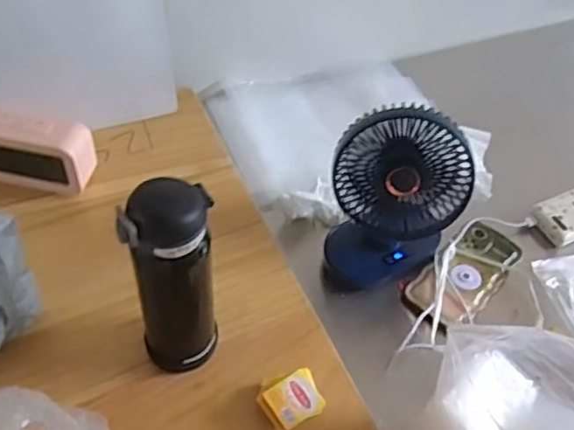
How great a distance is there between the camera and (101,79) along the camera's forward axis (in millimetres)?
768

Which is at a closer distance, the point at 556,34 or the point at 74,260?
the point at 74,260

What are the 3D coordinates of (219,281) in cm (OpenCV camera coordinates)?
(-7.1, 7.0, 67.6)

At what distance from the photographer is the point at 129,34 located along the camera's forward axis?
74.8cm

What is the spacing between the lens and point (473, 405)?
1.440 feet

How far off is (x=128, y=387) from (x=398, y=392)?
0.295 meters

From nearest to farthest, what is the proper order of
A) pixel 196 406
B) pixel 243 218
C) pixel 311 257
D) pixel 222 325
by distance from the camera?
pixel 196 406, pixel 222 325, pixel 243 218, pixel 311 257

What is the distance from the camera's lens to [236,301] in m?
0.668

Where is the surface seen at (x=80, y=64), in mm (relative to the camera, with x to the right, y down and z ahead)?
(-237, -173, 748)

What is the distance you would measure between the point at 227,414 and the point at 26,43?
45.5 centimetres

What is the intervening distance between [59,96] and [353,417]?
1.614 ft

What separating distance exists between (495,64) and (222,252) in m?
0.728

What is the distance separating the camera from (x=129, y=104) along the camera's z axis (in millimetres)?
799

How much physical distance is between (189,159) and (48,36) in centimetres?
20.7

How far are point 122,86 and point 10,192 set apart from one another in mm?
179

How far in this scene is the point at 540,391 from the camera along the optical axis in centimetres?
48.1

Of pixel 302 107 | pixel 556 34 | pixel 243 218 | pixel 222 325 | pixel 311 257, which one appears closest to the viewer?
pixel 222 325

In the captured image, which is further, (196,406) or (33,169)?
(33,169)

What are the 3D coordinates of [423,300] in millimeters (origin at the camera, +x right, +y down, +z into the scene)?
(156, 97, 725)

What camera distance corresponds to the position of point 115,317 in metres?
0.655

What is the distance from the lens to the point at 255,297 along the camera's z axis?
0.670 metres

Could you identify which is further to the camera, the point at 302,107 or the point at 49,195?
the point at 302,107

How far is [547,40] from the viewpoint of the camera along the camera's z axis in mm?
1121
